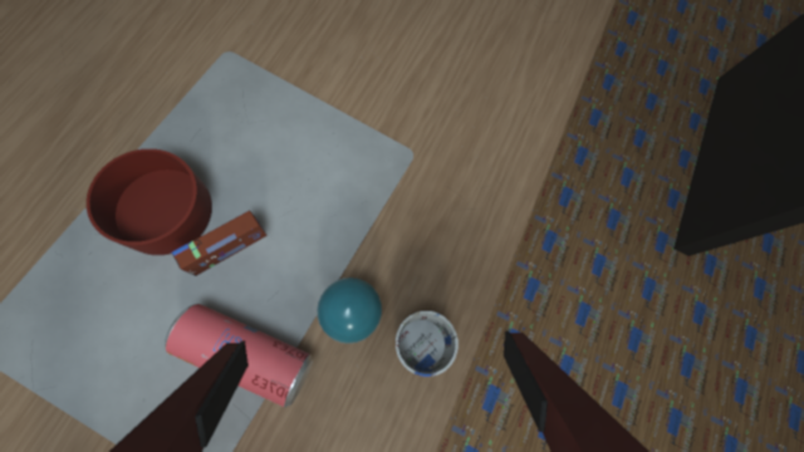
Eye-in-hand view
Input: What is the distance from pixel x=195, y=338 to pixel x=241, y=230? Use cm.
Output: Around 11 centimeters.
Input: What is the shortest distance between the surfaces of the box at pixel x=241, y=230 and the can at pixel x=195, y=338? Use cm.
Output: Around 4 centimeters.
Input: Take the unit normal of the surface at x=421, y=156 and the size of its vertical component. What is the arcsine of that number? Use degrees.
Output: Around 90°.
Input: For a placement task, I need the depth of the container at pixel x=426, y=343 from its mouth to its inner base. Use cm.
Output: Around 4 centimeters.
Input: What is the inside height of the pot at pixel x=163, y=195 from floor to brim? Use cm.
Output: Around 4 centimeters.
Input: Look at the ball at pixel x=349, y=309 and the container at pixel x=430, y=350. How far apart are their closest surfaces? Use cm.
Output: Around 2 centimeters.
